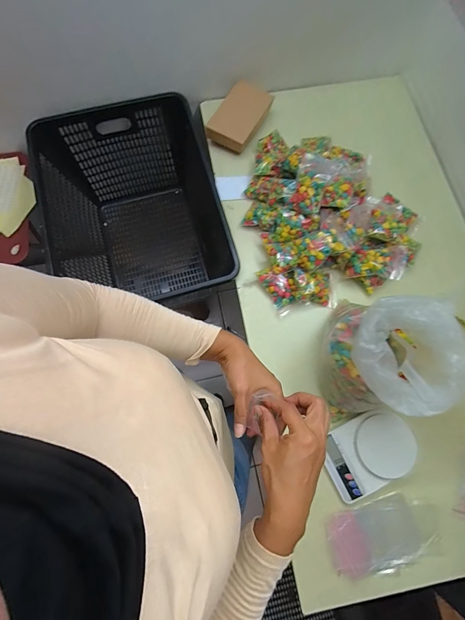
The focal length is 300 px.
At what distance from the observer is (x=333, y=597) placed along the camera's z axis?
545mm

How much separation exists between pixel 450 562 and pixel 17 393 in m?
0.78

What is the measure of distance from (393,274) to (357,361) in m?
0.28

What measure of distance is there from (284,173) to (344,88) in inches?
16.06

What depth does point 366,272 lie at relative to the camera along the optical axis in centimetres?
66.8

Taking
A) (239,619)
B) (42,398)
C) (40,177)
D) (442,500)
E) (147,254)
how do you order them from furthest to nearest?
1. (147,254)
2. (40,177)
3. (442,500)
4. (239,619)
5. (42,398)

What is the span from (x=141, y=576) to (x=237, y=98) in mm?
953

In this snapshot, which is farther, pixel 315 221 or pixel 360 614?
pixel 360 614

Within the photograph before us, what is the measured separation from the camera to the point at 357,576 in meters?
0.55

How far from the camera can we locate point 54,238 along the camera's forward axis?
1017 mm

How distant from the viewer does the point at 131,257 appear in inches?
40.89

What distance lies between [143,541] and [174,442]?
0.257 ft

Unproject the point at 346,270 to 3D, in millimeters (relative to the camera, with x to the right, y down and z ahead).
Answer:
(263, -92, 694)

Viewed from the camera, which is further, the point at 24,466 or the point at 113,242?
the point at 113,242

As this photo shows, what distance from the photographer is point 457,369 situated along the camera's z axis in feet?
1.44

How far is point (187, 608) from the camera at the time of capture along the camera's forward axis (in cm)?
21.1

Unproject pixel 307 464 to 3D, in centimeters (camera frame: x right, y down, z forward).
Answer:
(8.2, 16.8, 32.7)

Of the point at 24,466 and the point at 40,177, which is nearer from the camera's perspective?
the point at 24,466

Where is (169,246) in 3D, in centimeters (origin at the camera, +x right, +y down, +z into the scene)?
(-22.1, -22.2, 105.4)

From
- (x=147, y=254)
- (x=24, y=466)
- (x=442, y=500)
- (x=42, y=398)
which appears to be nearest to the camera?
(x=24, y=466)

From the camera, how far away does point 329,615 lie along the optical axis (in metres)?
1.15

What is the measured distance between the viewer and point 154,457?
23.8cm

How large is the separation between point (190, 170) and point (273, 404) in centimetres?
91.2
